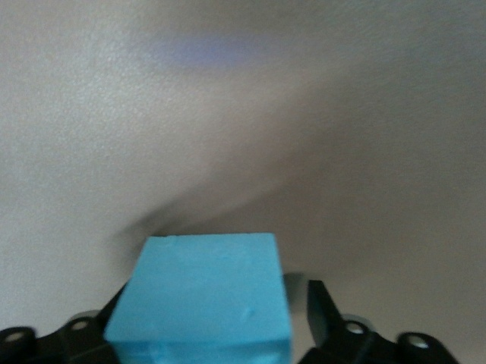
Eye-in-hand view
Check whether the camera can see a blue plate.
no
